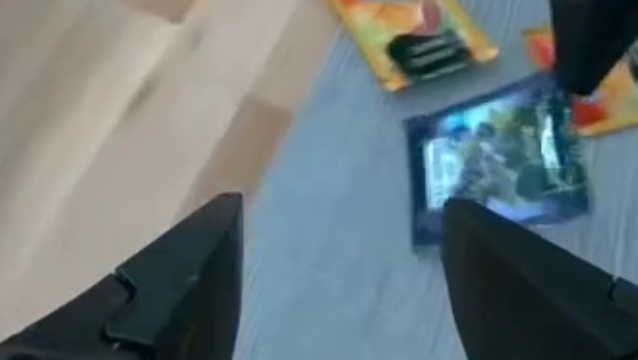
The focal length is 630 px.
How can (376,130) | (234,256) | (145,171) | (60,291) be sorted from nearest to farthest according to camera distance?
(234,256)
(60,291)
(145,171)
(376,130)

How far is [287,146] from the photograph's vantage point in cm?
28.0

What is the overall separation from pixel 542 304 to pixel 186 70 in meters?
0.238

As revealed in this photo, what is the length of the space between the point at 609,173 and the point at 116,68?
240 mm

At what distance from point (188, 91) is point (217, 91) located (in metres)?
0.013

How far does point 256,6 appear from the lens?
0.311 m

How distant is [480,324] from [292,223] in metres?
0.176

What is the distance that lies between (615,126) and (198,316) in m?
0.296

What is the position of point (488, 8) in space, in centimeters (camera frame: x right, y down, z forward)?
(9.2, -9.4, 33.9)

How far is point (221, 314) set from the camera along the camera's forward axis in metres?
0.087

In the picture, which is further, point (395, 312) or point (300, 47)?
point (300, 47)

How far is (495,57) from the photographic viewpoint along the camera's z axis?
12.72 inches

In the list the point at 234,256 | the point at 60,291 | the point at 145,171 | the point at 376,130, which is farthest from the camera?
the point at 376,130

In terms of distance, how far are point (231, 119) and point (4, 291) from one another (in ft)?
0.373

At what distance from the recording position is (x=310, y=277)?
25.7 cm

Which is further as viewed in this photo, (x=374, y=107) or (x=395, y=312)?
(x=374, y=107)

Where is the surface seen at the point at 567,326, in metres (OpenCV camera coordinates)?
(0.027, 0.016, 0.071)

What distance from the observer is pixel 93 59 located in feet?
0.919

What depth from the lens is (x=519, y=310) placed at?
0.268ft

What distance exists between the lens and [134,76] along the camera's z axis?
0.280 meters

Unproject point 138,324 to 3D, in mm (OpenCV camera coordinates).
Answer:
(-18, 14, 64)

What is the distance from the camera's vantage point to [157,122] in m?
0.273

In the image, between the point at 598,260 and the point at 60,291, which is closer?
the point at 60,291
